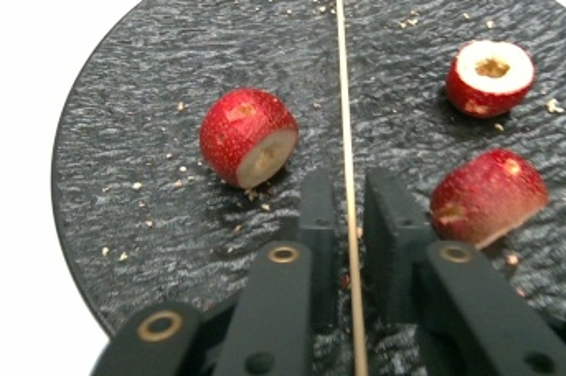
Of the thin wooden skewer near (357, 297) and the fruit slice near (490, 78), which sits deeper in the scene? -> the fruit slice
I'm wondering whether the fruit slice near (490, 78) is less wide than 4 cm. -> yes
